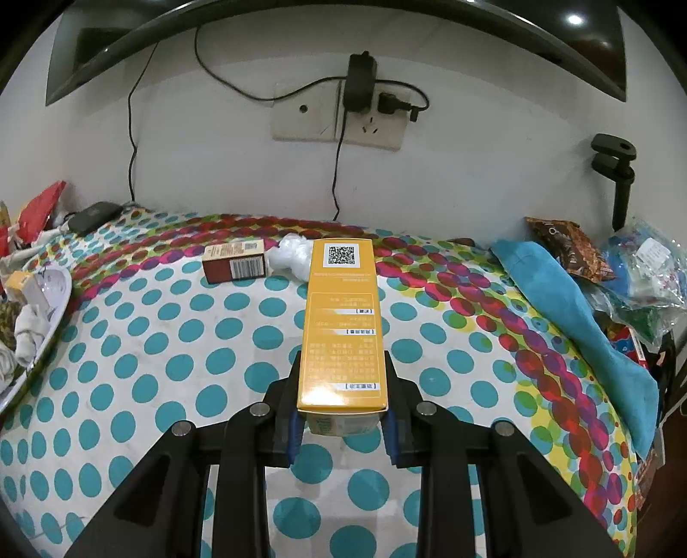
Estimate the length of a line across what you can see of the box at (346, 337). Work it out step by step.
Real size ≈ 2.9 cm
Edges: (303, 337), (381, 337)
Size in the image = 381 − 303 = 78 px
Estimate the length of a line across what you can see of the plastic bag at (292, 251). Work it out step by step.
Real size ≈ 3.5 cm
Edges: (286, 269), (299, 235)
Size in the image = √((299 − 286)² + (269 − 235)²) = 36 px
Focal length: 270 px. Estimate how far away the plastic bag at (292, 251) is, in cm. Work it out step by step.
Distance = focal length × real size ÷ size in the image = 270 × 3.5 ÷ 36 = 26.2 cm
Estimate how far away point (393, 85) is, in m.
0.25
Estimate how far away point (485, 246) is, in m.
0.36
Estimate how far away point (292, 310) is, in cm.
22.1
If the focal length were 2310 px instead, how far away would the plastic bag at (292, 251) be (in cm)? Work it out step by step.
Distance = focal length × real size ÷ size in the image = 2310 × 3.5 ÷ 36 = 224.6 cm
